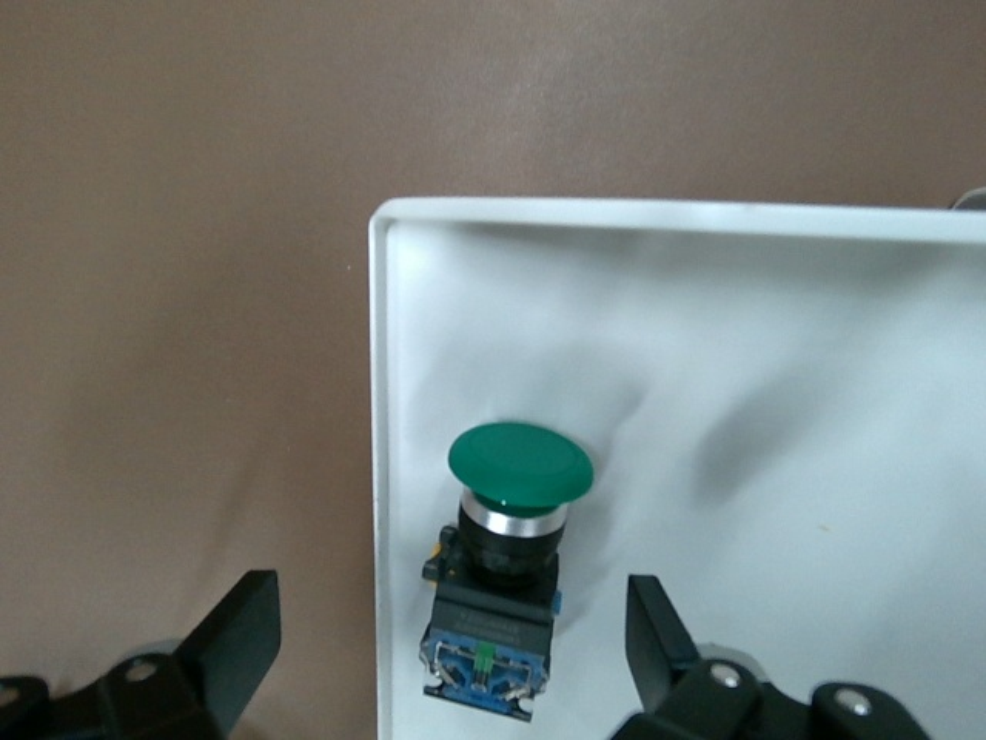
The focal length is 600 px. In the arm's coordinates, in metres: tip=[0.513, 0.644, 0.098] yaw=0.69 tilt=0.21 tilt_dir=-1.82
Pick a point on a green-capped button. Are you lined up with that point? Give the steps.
Green-capped button: pixel (518, 466)
Spot straight below the gripper: (473, 547)
Gap right in the image ≈ 0.012 m
Gap up in the image ≈ 0.021 m
Image right, in the arm's axes = (cos(yaw), sin(yaw)) = (cos(0.69), sin(0.69)) = (0.771, 0.637)
Image up, in the arm's axes = (-sin(yaw), cos(yaw)) = (-0.637, 0.771)
Move = gap right · image right + gap up · image up = 0.012 · (0.771, 0.637) + 0.021 · (-0.637, 0.771) = (-0.004, 0.024) m
Goal = tip + move = (0.513, 0.644) + (-0.004, 0.024) = (0.509, 0.668) m
Distance to move = √((-0.004)² + 0.024²) = 0.024 m
Lined up (within 0.02 m)? 0.024 ≥ 0.02, so no
